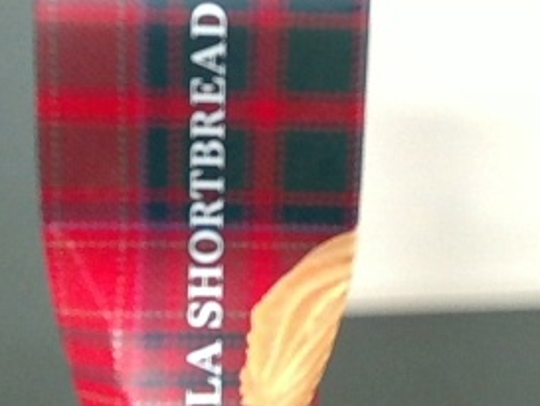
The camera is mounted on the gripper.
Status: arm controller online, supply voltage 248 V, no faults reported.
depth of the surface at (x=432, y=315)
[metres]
0.43
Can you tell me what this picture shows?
It shows a close-up of a red and dark green tartan package with white lettering that includes the word SHORTBREAD and a picture of a golden biscuit, in front of a plain white and grey background.
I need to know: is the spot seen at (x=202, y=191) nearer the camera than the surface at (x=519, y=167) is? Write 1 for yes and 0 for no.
1
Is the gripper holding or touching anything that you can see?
No gripper contact is visible
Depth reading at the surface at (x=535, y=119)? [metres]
0.40
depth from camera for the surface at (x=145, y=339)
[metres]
0.10
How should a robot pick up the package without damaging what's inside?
Grip it gently and avoid squeezing, since the contents could crumble.
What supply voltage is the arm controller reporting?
The reported supply voltage is 248 V.
